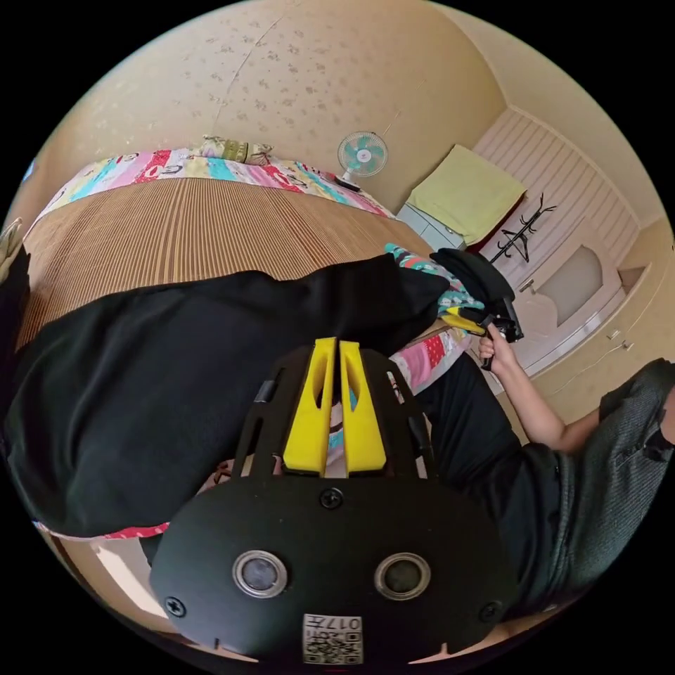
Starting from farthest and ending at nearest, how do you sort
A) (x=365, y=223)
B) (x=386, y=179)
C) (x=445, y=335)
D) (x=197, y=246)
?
(x=386, y=179), (x=365, y=223), (x=445, y=335), (x=197, y=246)

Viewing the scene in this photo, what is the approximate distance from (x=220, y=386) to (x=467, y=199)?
104.99 inches

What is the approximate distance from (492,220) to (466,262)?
165.2 centimetres

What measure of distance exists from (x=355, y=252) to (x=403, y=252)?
0.204 metres

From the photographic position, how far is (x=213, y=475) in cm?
15.9

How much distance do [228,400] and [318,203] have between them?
0.899 m

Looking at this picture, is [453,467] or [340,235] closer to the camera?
[453,467]

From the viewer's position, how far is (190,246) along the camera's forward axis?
1.007ft

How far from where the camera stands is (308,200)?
0.737 meters

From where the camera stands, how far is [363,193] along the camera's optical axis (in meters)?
1.403

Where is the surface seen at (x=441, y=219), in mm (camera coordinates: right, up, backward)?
(1140, 1410, -1796)

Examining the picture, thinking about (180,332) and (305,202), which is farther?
(305,202)

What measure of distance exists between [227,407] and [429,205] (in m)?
2.648

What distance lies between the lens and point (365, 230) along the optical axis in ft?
2.632

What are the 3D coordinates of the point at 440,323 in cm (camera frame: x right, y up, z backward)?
(32.2, 6.9, -59.0)

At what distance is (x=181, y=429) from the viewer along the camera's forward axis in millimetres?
154

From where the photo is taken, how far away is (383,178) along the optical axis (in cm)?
166.9

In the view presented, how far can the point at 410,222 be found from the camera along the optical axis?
205.8 centimetres

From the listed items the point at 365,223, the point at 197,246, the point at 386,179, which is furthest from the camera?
the point at 386,179

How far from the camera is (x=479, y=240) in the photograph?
162.6 centimetres

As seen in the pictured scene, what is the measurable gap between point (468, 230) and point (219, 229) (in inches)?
90.52

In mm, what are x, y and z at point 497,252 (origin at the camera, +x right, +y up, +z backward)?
(1810, 1065, -1708)
